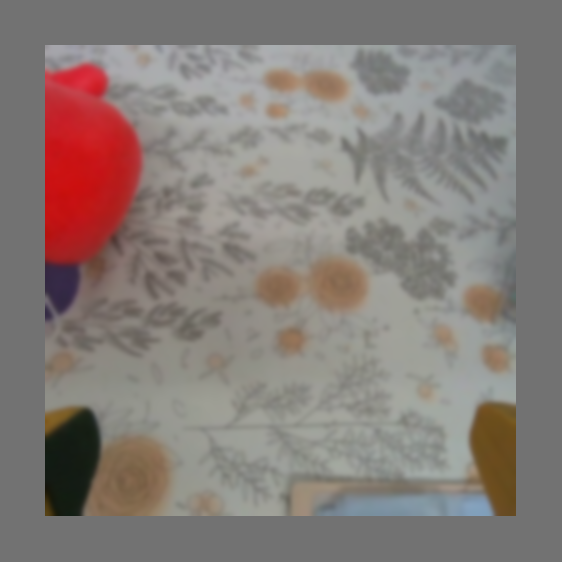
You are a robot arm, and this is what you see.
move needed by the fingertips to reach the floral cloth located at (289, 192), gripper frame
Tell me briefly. 0.3 inches right, 0.2 inches up and 8.9 inches forward in the gripper frame.
